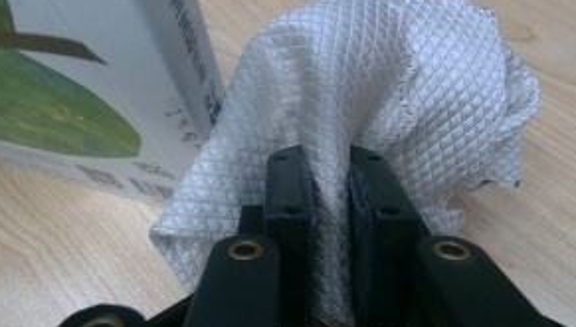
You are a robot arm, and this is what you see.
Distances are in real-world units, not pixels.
straight-line distance pixel (317,20) to pixel (64,193) - 5 inches
measured depth of the white quilted cloth @ (396,96) - 4 inches
pixel (317,20) depth (from camera) - 4 inches
pixel (42,167) camera distance - 6 inches
straight-line distance the white quilted cloth @ (396,96) to pixel (42,167) - 5 inches
farther item, pixel (64,193) vs pixel (220,46) - Pixel (220,46)
camera-to-pixel (394,232) distance - 3 inches
depth to pixel (198,201) - 4 inches
